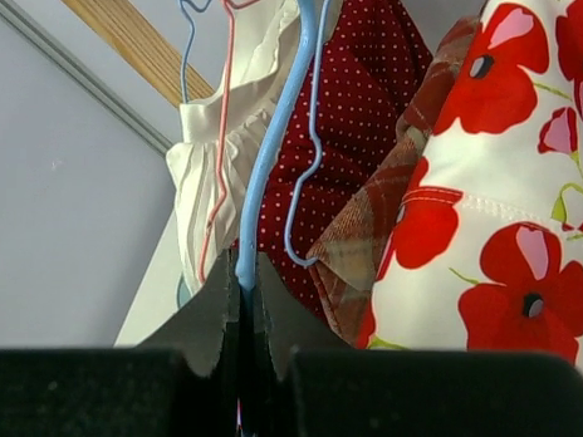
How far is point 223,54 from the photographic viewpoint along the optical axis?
834 millimetres

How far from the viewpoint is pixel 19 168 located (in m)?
0.883

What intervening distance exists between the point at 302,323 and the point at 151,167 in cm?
111.3

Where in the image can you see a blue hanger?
(284, 101)

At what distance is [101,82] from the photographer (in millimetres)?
997

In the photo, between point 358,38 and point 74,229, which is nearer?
point 358,38

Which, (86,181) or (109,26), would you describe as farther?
(86,181)

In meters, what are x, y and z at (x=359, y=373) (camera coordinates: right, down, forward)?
(0.005, 0.010, 0.034)

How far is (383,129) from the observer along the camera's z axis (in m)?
0.502

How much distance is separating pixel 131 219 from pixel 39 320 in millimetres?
290

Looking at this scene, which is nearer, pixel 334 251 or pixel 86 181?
pixel 334 251

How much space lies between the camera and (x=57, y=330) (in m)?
0.947

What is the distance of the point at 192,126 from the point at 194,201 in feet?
0.222

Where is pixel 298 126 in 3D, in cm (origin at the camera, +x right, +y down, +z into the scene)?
(0.6, -8.5, 44.9)

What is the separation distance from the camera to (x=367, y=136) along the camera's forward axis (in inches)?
19.37

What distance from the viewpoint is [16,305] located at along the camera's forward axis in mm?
881

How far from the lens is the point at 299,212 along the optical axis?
435mm

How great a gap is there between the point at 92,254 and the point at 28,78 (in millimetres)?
374
